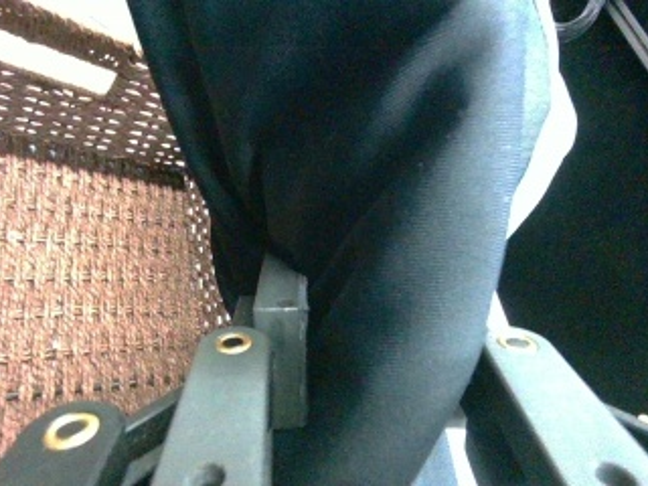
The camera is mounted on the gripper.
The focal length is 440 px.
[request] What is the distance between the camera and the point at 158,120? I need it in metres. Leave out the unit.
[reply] 0.333
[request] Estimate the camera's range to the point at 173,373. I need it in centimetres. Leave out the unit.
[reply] 31.3
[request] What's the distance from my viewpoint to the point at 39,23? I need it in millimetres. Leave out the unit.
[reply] 243
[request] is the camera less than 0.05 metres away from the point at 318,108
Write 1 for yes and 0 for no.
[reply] 0
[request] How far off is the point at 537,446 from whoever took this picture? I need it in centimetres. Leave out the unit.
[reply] 5.4
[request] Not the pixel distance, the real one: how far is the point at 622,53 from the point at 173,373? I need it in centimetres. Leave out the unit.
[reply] 145.2
